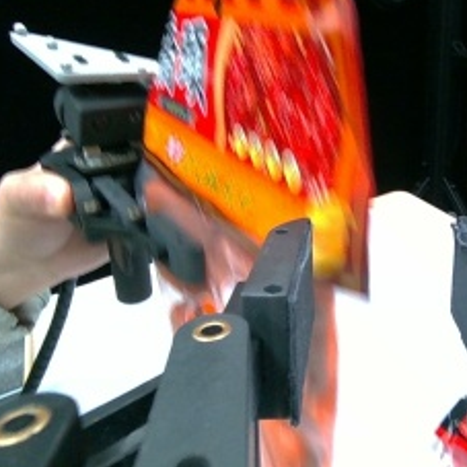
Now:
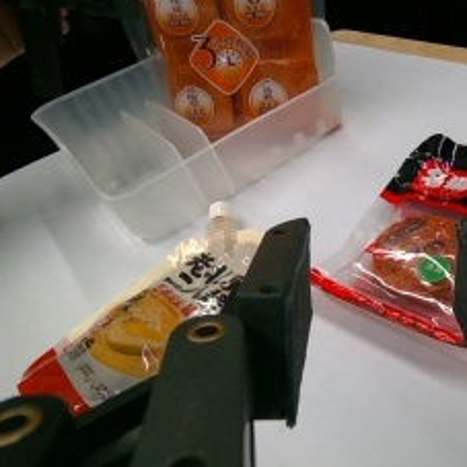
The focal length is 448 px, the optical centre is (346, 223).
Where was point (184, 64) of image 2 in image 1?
hidden
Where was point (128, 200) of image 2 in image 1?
hidden
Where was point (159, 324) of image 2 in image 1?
out of view
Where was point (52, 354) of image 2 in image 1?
out of view
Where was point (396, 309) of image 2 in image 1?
out of view
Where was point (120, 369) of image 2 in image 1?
out of view
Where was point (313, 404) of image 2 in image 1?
out of view
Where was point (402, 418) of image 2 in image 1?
out of view
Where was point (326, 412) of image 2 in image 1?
out of view
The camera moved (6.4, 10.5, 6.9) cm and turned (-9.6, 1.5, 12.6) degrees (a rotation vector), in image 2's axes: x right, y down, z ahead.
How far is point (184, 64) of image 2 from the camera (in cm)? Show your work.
Match in image 1: hidden, so can't triangulate
Depth ≈ 39.4 cm
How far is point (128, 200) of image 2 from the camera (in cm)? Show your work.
Match in image 1: hidden, so can't triangulate
Depth ≈ 31.5 cm
